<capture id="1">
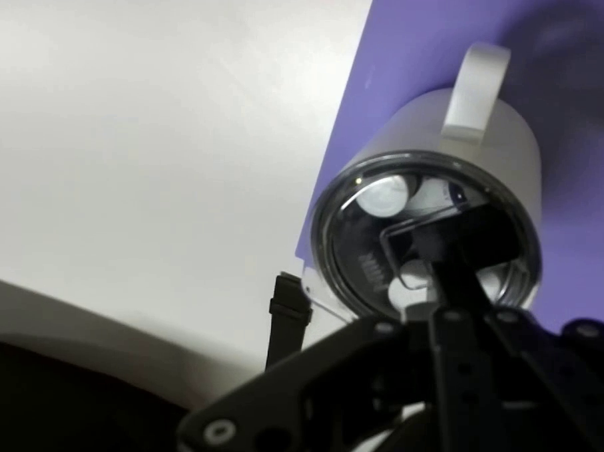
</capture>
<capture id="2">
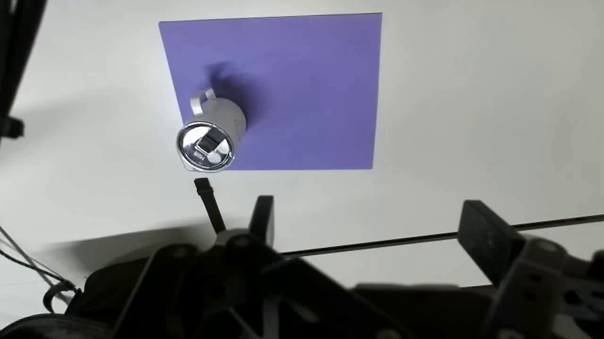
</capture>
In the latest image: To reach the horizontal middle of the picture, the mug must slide right.
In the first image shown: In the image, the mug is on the right.
